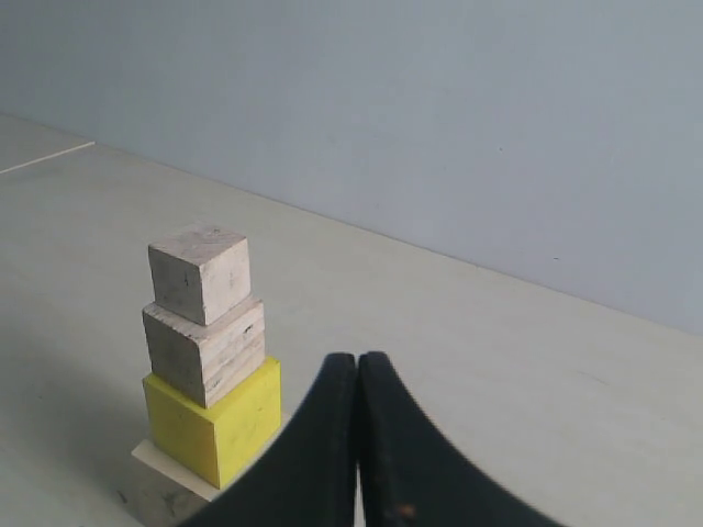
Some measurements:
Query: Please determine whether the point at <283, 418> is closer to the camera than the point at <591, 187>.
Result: Yes
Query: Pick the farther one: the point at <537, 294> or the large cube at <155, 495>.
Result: The point at <537, 294>
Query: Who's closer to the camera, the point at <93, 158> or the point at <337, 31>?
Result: The point at <337, 31>
